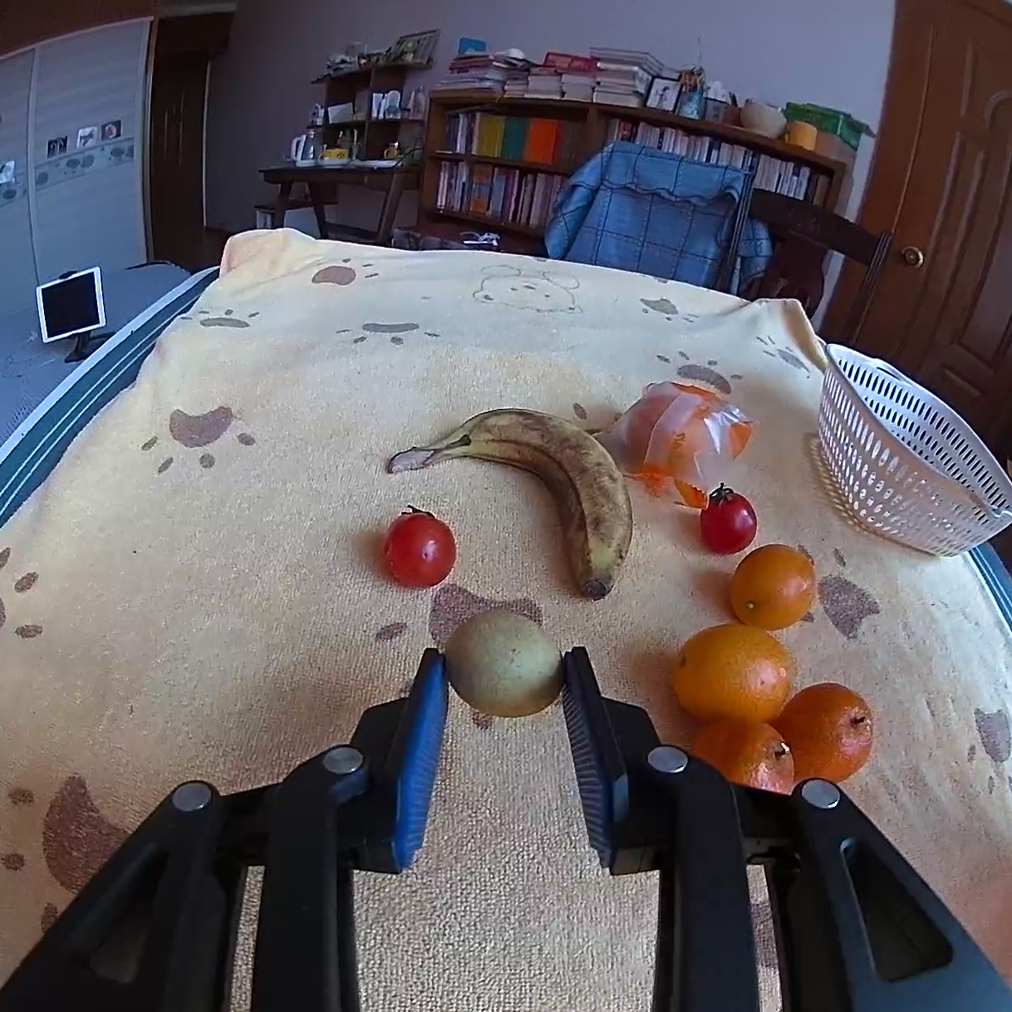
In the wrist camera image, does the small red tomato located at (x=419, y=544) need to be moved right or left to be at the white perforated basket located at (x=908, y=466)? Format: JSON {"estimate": "right"}
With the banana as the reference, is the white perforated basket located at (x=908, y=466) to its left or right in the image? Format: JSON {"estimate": "right"}
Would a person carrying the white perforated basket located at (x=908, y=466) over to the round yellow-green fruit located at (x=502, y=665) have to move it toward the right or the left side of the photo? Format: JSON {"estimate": "left"}
